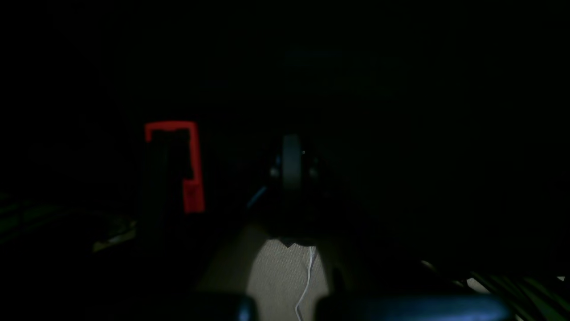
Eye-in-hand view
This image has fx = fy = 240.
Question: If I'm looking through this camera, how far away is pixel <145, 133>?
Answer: around 14.6 cm

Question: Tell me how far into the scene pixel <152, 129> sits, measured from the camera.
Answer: around 13.9 cm

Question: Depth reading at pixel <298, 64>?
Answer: around 14.1 cm

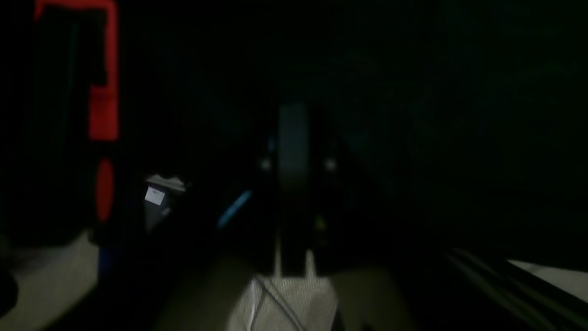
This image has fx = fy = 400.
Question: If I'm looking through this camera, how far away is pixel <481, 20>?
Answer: around 18.5 cm

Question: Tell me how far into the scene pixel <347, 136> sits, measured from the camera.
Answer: around 18.2 cm

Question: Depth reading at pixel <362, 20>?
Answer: around 17.5 cm

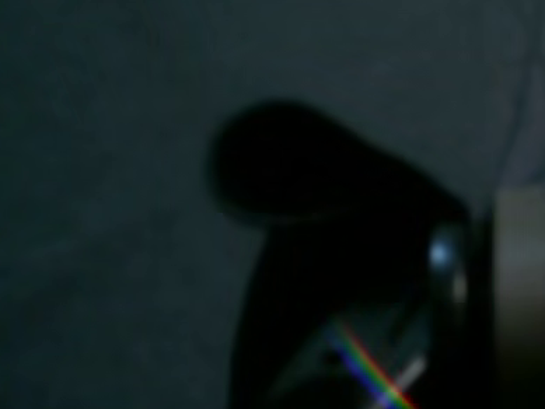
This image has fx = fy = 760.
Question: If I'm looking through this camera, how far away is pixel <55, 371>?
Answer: around 25.7 cm

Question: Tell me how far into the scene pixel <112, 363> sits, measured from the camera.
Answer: around 26.4 cm

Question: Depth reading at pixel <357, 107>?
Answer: around 33.9 cm

